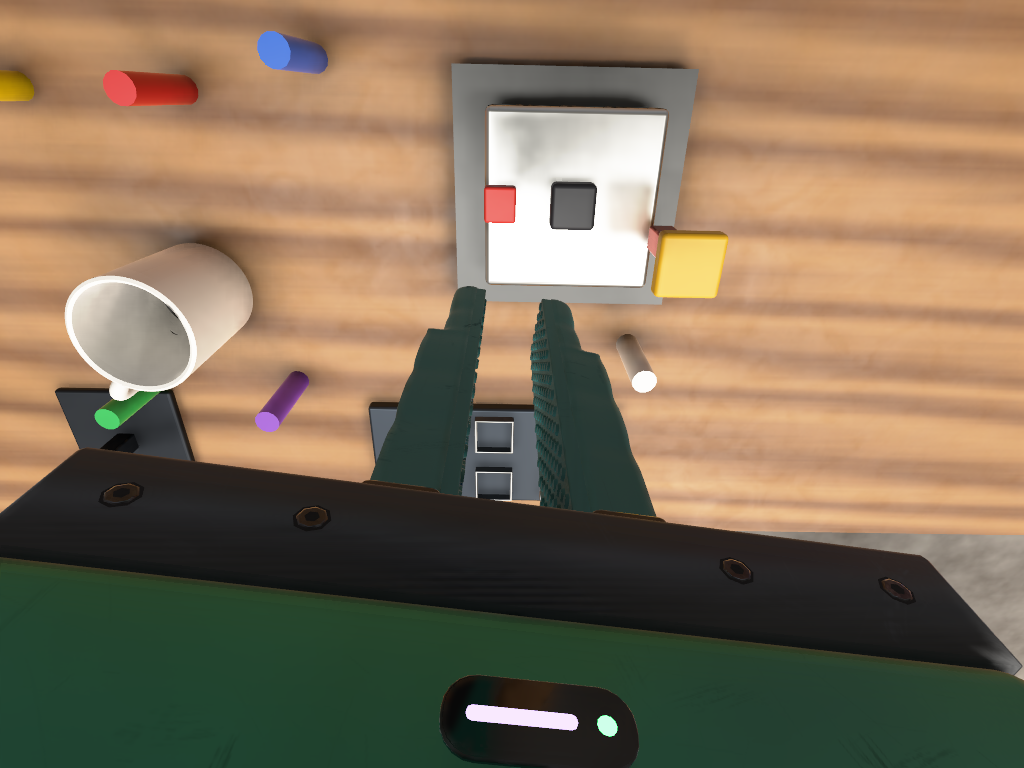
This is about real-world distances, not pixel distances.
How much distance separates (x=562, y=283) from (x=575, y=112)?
0.347 ft

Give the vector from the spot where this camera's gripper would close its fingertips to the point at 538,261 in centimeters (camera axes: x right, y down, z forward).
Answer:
(1.9, -6.0, 15.8)

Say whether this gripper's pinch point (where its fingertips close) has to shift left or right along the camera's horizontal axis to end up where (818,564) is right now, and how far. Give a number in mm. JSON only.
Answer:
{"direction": "right", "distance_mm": 46}

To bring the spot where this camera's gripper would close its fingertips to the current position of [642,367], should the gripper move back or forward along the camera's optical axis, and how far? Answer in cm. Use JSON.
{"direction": "forward", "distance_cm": 18.4}

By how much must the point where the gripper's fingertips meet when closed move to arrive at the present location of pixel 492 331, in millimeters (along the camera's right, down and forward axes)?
(-15, -20, 238)

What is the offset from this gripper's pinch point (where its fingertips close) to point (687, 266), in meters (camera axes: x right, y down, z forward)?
(0.097, -0.041, 0.086)

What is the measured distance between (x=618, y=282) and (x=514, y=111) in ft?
0.419

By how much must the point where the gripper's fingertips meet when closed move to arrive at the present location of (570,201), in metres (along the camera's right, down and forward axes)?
(0.037, -0.089, 0.126)

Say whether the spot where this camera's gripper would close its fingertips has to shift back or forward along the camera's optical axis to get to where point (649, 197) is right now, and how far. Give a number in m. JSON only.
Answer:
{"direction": "forward", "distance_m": 0.138}

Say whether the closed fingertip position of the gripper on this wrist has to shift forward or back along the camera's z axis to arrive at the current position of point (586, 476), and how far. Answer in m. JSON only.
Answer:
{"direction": "back", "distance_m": 0.100}

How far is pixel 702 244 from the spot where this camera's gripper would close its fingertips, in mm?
140

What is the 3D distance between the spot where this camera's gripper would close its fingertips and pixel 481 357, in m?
0.250

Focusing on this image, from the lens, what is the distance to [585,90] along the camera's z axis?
0.345m

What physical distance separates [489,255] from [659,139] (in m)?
0.127

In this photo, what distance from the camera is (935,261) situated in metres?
0.417

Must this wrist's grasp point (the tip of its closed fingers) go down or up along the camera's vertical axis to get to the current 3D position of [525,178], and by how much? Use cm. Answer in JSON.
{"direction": "up", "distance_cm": 10.6}

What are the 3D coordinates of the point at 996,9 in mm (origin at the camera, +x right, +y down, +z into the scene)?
(307, -238, 341)

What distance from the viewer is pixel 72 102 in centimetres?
36.6

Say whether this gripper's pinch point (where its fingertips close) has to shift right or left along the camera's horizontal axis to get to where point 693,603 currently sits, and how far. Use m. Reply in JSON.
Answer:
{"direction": "right", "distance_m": 0.024}

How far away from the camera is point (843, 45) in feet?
1.150
